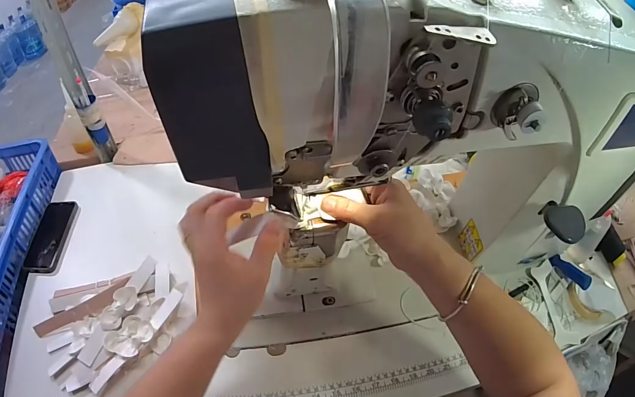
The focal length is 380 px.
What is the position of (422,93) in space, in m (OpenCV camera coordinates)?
(0.059, -0.056, 0.196)

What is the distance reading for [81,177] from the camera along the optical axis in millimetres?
654

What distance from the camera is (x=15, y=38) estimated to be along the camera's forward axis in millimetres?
2418

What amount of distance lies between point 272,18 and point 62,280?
56.7 centimetres

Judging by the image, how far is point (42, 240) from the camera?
54.0cm

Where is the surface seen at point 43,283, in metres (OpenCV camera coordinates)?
(-0.444, 0.142, 0.488)

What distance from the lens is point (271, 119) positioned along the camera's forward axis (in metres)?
0.20

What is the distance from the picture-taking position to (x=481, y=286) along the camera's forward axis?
1.049ft

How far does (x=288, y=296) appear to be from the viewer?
0.48 metres

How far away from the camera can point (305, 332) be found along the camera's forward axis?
0.47 m

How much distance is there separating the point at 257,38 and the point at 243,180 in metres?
0.10

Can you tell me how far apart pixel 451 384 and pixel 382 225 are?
27.5 cm

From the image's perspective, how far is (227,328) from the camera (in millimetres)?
324

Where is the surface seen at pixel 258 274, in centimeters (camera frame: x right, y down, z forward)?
(-5.2, 6.8, 33.0)

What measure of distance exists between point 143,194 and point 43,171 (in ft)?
0.76

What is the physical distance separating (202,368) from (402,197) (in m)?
0.25

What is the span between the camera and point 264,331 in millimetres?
470

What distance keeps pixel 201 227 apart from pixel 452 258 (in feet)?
0.75
